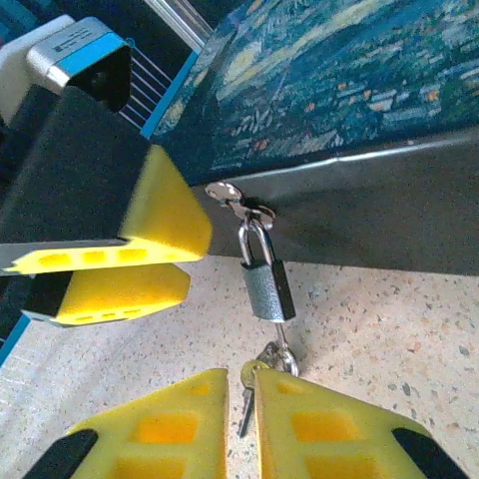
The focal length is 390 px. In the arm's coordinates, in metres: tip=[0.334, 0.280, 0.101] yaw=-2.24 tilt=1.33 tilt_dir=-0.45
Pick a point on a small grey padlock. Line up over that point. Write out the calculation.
Small grey padlock: at (266, 279)
Going straight down, the gripper lands at: (407, 471)
Offset right in the image: about -0.025 m
Offset up in the image: about 0.077 m
Image right, in the arm's axes = (cos(yaw), sin(yaw)) = (cos(-2.24), sin(-2.24)) = (-0.620, -0.784)
Image up, in the arm's axes = (-sin(yaw), cos(yaw)) = (0.784, -0.620)
Move = offset right * image right + offset up * image up = -0.025 * (-0.620, -0.784) + 0.077 * (0.784, -0.620) = (0.076, -0.028) m
Target = tip + move = (0.334, 0.280) + (0.076, -0.028) = (0.410, 0.252) m
Length of the move = sqrt(0.076^2 + (-0.028)^2) = 0.081 m
Lined up already (within 0.02 m)? 0.081 >= 0.02, so no
